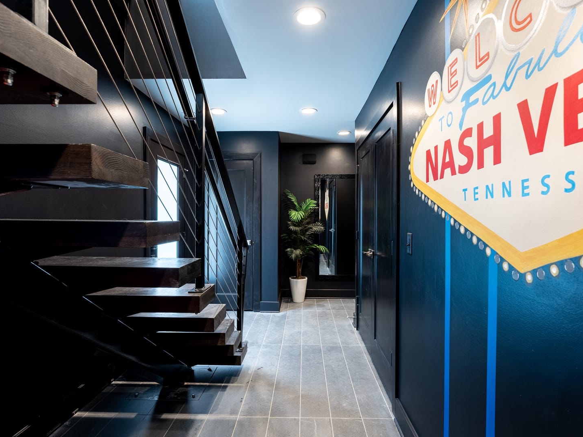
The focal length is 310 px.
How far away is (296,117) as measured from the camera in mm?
3623

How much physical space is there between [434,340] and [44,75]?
1.65 metres

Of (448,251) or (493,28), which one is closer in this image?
(493,28)

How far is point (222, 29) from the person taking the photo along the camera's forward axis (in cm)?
205

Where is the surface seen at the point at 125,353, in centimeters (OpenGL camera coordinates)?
(-90, -73, -168)

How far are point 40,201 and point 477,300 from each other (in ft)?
7.22

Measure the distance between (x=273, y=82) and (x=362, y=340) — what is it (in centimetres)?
263

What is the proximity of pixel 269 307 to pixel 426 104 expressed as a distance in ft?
10.9

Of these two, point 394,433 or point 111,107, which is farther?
point 111,107

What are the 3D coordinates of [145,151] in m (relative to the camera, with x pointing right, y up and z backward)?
(-1.33, 0.61, -2.84)

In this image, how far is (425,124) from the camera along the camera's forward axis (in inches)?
60.5

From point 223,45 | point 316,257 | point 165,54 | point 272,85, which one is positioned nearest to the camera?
point 165,54

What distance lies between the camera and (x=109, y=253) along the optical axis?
2314 millimetres

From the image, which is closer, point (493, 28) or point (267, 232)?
point (493, 28)

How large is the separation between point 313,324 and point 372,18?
306cm

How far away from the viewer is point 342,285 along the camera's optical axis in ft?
15.9

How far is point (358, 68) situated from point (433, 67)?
41.2 inches

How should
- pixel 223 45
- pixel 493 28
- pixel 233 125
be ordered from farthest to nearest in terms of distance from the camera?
pixel 233 125, pixel 223 45, pixel 493 28

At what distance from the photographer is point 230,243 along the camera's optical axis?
170 inches

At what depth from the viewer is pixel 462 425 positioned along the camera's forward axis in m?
1.17

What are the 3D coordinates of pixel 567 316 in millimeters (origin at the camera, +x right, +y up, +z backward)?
(654, -232, -706)

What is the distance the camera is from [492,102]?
970 millimetres

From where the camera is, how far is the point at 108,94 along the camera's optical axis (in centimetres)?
227
